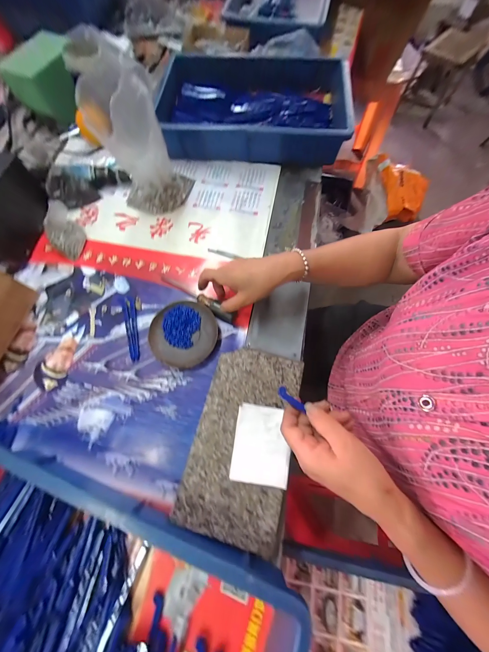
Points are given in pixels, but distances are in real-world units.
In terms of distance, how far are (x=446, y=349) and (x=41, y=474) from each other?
0.462m

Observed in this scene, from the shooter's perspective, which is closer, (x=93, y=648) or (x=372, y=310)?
(x=93, y=648)

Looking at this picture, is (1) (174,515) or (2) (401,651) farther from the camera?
(2) (401,651)

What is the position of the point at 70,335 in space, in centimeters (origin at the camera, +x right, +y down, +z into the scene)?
(-30.7, 1.7, 39.7)

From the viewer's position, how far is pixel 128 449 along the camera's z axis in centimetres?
33.7

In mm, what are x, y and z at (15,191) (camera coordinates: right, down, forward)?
(-440, -259, 431)

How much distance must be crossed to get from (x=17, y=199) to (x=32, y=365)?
0.332m

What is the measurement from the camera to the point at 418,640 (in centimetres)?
37.9

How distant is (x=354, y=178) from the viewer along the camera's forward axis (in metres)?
1.364

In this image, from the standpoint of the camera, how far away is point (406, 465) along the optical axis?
22.8cm

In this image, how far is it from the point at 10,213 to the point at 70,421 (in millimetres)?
429

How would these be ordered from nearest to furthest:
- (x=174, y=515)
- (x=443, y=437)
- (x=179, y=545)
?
1. (x=443, y=437)
2. (x=179, y=545)
3. (x=174, y=515)

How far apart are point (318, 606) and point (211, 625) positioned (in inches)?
9.80

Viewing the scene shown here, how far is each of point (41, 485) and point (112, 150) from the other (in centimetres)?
50.1

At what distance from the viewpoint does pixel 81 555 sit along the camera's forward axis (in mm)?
282

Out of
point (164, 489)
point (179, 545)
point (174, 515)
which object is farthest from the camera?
point (164, 489)

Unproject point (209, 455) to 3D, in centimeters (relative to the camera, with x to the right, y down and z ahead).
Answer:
(-4.8, 17.9, 30.9)

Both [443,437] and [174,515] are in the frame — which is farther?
[174,515]

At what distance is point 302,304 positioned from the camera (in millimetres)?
389

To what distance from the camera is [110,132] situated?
0.362 meters

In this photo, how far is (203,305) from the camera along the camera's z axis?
1.286 feet

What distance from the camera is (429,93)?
177.4 centimetres

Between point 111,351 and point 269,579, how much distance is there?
0.369m
